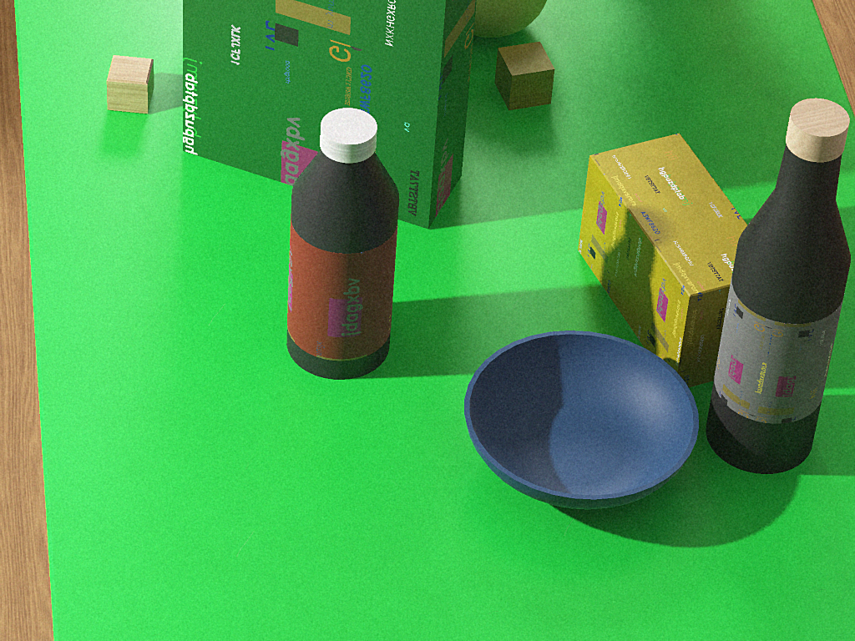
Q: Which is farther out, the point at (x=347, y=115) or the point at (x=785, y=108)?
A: point at (x=785, y=108)
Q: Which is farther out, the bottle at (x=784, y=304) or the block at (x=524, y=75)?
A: block
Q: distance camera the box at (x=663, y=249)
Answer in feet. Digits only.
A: 5.5
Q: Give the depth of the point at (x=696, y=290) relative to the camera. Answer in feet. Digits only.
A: 5.4
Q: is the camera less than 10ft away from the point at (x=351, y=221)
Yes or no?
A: yes
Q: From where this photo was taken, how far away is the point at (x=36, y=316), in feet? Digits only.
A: 5.6
